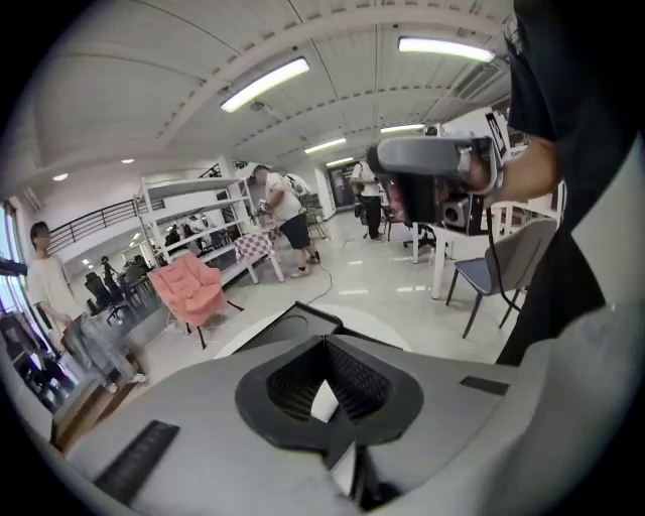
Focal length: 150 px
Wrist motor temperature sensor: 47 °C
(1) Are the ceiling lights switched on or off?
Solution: The ceiling lights are switched on.
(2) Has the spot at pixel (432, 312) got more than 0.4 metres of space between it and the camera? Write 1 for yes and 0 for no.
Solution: 1
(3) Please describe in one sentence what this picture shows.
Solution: A wide-angle view from a gripper-mounted camera shows a bright indoor workspace with several people, white shelving, tables and assorted chairs on a shiny pale floor.
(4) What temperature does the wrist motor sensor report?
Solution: 47 °C
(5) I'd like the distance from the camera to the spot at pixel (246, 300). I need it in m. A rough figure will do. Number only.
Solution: 1.9
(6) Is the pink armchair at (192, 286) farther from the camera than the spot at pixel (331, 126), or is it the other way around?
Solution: spot at pixel (331, 126)
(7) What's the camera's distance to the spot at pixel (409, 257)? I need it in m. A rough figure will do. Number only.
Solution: 1.9
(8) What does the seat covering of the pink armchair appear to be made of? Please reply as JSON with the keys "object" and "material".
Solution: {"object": "pink armchair covering", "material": "fabric"}
